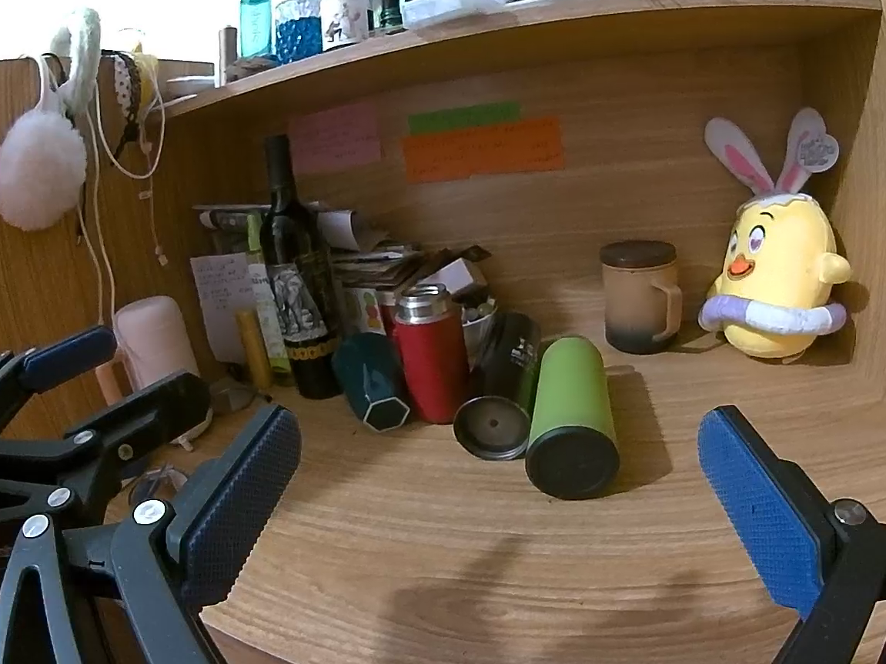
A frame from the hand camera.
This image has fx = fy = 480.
Would you say the green cup is wider than 0.1 m? (Y/N) N.
With the gripper fingers opening to 0.04 m, is the red flask too wide to fit between them? (Y/N) Y.
Looking at the picture, would you say the wine bottle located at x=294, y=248 is left or right of the black tumbler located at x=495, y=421? Left.
